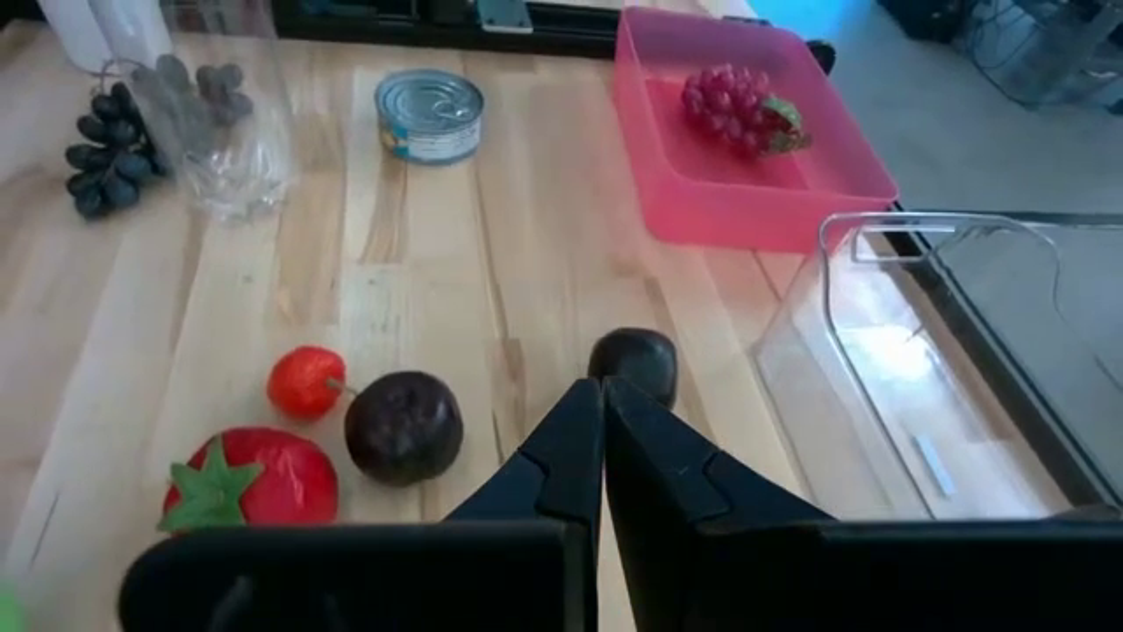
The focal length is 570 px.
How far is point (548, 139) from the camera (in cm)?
50.1
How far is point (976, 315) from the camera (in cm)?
43.2
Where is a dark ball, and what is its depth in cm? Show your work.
Location: (634, 359)
Edges: (595, 342), (678, 376)
Size in pixels = √((678 - 595)² + (376 - 342)²) = 90 px
Real size ≈ 4.9 cm
Depth = focal length × real size / size in pixels = 570 × 4.9 / 90 = 31.0 cm
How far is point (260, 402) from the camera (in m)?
0.312
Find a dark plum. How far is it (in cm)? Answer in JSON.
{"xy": [404, 427], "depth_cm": 26.6}
